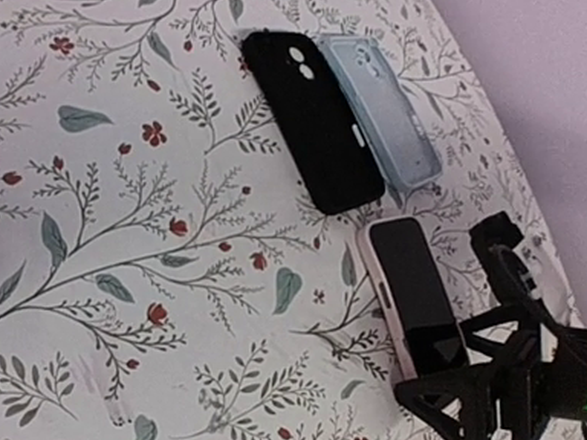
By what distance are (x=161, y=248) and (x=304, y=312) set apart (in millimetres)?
102

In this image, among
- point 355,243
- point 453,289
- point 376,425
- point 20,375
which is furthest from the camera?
point 453,289

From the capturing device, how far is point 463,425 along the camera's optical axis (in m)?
0.300

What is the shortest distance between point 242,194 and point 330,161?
0.281 feet

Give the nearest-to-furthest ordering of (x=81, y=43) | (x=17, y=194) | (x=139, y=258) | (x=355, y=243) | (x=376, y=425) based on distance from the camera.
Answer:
(x=17, y=194) < (x=139, y=258) < (x=81, y=43) < (x=376, y=425) < (x=355, y=243)

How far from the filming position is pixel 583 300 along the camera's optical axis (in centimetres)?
65.0

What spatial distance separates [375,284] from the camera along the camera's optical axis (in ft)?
1.227

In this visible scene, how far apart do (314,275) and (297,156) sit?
0.086 m

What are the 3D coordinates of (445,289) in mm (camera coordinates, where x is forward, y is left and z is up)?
(408, -124, -55)

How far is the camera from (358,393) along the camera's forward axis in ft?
1.079

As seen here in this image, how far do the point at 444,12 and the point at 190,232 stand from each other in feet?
1.910

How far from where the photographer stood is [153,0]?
34.4 cm

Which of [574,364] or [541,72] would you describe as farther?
[541,72]

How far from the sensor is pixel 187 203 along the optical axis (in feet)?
0.985

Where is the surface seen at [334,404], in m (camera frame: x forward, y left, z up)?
(0.314, -0.027, -0.115)

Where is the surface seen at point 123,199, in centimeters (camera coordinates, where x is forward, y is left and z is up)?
(27.5, 9.3, 1.2)

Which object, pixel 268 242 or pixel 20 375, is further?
pixel 268 242

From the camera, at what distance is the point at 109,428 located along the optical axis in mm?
224

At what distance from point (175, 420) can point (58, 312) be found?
81mm

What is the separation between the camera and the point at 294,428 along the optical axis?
28.9 cm

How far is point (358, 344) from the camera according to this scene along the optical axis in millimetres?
344

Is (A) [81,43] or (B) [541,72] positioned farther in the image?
(B) [541,72]

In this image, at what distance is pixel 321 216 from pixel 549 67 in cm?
45.4
